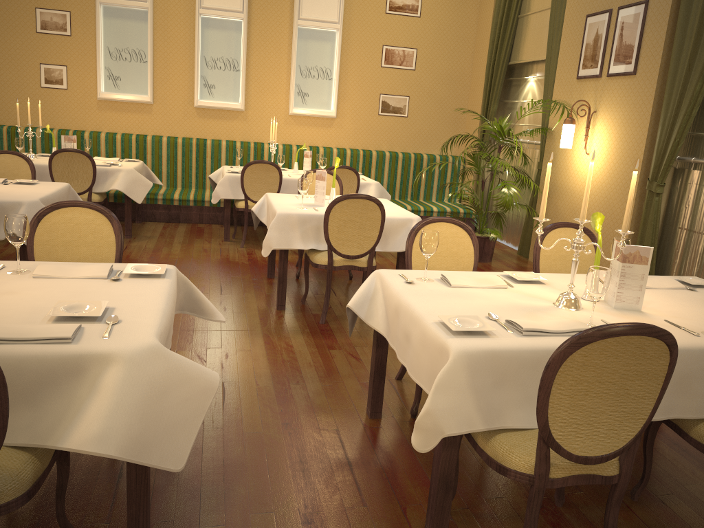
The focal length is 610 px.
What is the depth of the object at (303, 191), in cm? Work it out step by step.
Opposite edges: (308, 176), (299, 207)
Real size ≈ 24.2 cm
Apparent size = √((308 − 299)² + (207 − 176)²) = 32 px
Distance from the camera = focal length × real size ÷ apparent size = 610 × 24.2 ÷ 32 = 461.3 cm
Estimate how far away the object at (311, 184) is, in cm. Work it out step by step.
Opposite edges: (310, 169), (312, 195)
Real size ≈ 21.7 cm
Apparent size = √((312 − 310)² + (195 − 169)²) = 26 px
Distance from the camera = focal length × real size ÷ apparent size = 610 × 21.7 ÷ 26 = 509.1 cm
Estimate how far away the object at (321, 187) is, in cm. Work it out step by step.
Opposite edges: (321, 169), (319, 206)
Real size ≈ 29.4 cm
Apparent size = √((321 − 319)² + (206 − 169)²) = 37 px
Distance from the camera = focal length × real size ÷ apparent size = 610 × 29.4 ÷ 37 = 484.7 cm
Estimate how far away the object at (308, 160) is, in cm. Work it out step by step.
Opposite edges: (307, 150), (307, 170)
Real size ≈ 24.2 cm
Apparent size = 170 − 150 = 20 px
Distance from the camera = focal length × real size ÷ apparent size = 610 × 24.2 ÷ 20 = 738.1 cm
